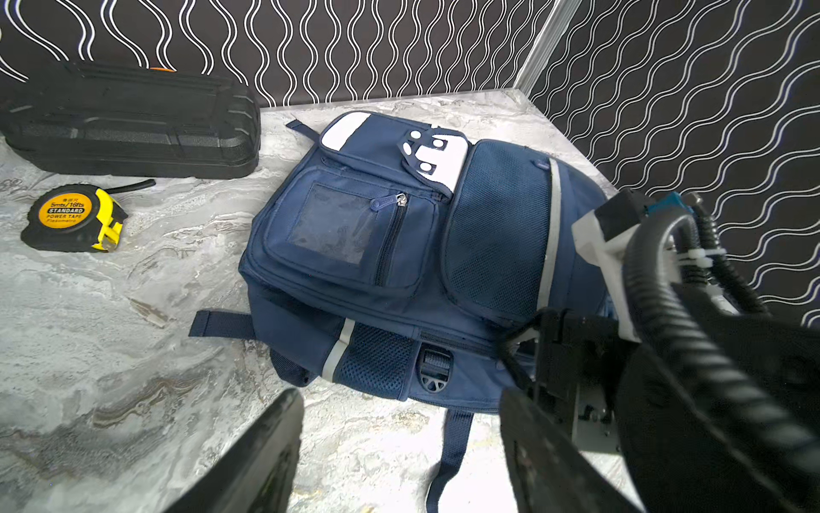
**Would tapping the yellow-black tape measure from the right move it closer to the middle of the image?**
no

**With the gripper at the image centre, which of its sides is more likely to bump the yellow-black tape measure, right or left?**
left

